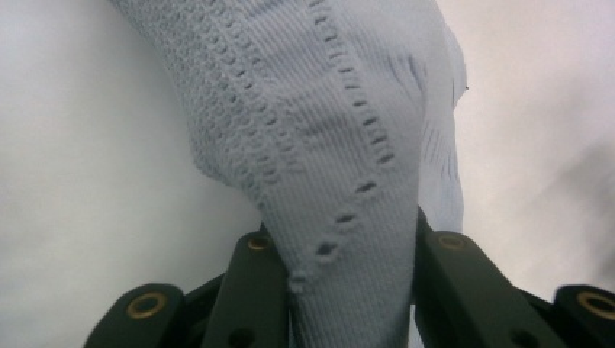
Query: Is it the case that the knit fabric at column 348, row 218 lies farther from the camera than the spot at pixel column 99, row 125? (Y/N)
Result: N.
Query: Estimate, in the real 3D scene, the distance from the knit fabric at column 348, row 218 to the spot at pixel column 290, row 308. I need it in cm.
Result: About 2.4 centimetres.
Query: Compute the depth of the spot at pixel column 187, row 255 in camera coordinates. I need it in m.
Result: About 0.149 metres.
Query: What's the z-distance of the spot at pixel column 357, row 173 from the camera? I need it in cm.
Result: About 6.9 centimetres.
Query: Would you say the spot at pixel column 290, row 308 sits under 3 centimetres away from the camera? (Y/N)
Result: N.
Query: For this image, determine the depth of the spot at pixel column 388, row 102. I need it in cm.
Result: About 7.2 centimetres.
